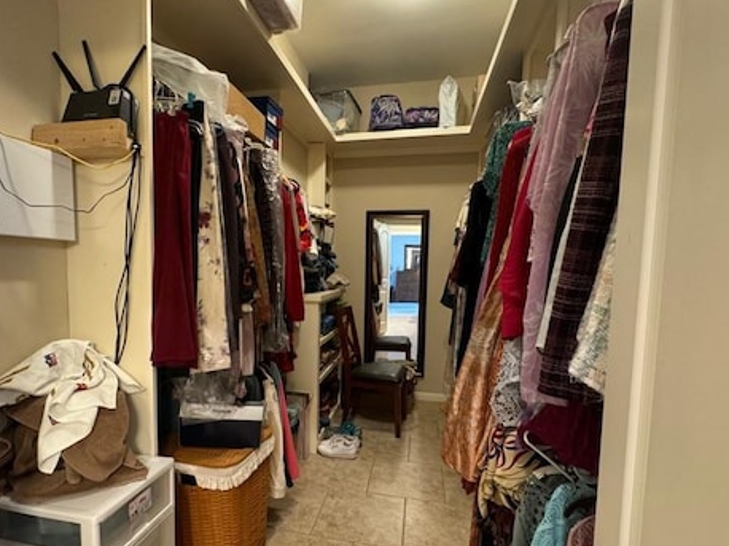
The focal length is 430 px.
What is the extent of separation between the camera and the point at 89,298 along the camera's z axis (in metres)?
1.39

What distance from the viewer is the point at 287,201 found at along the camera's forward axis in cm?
218

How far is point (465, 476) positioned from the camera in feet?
4.34

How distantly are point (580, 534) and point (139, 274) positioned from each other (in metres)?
1.36

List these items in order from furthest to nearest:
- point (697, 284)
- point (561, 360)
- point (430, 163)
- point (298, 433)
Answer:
point (430, 163) > point (298, 433) > point (561, 360) > point (697, 284)

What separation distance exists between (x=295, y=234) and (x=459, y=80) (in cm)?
218

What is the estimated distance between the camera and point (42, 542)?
3.45 ft

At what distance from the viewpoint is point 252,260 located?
1.56 m

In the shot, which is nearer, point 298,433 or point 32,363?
point 32,363

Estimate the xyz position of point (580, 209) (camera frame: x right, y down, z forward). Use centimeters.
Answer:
(34, -10, 74)

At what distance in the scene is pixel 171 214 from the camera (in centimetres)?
134

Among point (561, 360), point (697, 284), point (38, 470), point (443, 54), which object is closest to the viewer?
point (697, 284)

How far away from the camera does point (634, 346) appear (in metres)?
0.54

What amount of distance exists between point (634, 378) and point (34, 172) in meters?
1.52

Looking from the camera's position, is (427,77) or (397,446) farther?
(427,77)

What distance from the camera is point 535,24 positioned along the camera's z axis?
76.5 inches

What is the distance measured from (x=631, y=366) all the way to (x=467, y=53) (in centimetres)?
310

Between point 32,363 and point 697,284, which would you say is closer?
point 697,284

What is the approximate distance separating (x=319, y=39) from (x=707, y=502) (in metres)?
3.08

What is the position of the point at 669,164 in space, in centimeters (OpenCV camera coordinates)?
(33, -12, 51)

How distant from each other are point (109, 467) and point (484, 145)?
326 cm

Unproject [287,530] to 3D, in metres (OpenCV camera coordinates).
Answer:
(-0.37, 1.22, 1.92)

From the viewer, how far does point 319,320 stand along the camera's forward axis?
2779 millimetres
